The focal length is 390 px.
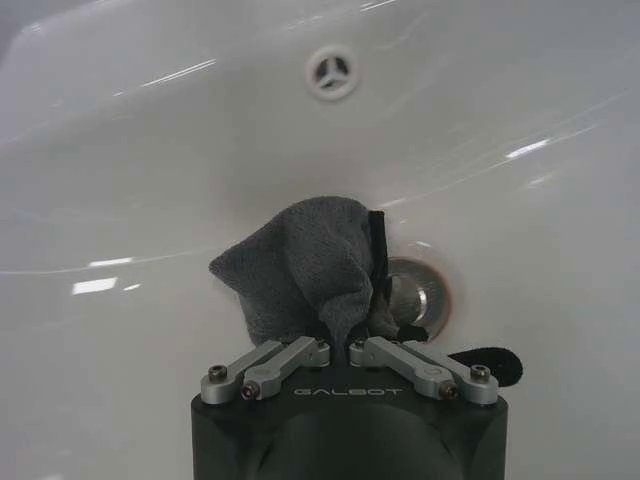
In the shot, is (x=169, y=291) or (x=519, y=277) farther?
(x=169, y=291)

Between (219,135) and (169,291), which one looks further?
(169,291)

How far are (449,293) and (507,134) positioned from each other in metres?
0.101

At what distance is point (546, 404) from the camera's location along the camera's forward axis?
21.7 centimetres

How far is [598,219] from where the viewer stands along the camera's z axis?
0.743 feet

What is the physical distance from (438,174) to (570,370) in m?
0.135

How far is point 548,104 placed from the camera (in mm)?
223

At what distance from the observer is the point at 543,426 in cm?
21.4

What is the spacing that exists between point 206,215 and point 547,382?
22.8 cm

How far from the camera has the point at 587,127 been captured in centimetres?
22.7

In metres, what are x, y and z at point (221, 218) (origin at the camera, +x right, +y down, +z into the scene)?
(-0.062, -0.016, 0.258)

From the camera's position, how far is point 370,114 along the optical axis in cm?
22.5

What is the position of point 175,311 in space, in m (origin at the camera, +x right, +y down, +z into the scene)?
(-0.096, 0.047, 0.267)

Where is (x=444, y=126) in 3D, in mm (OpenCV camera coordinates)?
(76, -69, 231)

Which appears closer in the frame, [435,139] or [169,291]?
[435,139]

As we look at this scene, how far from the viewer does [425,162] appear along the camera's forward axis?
0.790ft

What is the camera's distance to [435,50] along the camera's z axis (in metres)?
0.207

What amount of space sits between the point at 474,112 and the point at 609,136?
0.080 m

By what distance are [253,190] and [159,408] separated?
157mm

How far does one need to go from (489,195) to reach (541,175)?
0.032 m

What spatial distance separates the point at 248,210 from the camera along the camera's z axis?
0.837ft
